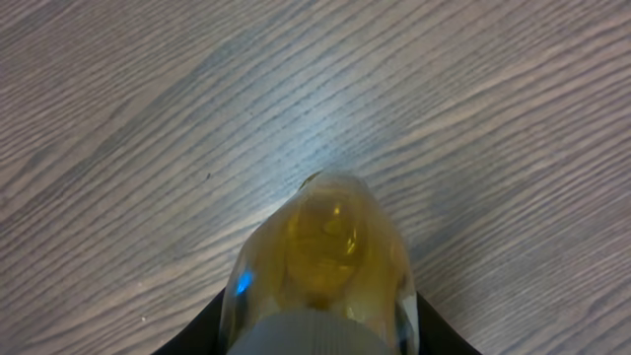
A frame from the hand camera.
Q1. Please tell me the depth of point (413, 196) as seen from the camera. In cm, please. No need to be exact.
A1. 22

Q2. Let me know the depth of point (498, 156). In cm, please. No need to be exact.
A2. 22

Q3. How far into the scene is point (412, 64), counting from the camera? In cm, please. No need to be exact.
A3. 23

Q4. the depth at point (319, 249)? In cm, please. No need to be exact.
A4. 8

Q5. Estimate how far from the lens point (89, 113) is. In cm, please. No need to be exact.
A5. 24

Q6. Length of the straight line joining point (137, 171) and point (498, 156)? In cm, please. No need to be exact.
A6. 26

